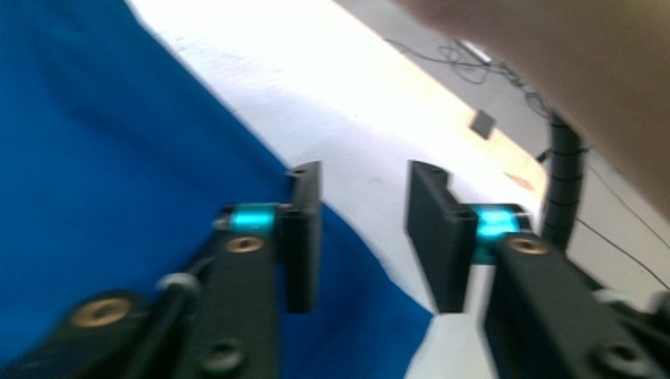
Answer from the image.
Q: What's the z-distance of the blue cloth at (119, 196) from the camera, in mm? A rough figure will do. Format: JSON
A: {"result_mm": 138}
Q: How far is the spot at pixel (165, 136) from me, looking through this camera, in mm? A rough figure will do. Format: JSON
A: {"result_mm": 154}
Q: nearer the camera? the spot at pixel (2, 122) or the spot at pixel (218, 128)
Format: JSON
A: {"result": "spot at pixel (2, 122)"}
Q: Which is farther from the spot the photo was taken from, the spot at pixel (223, 153) or the spot at pixel (7, 147)? Format: JSON
A: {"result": "spot at pixel (223, 153)"}
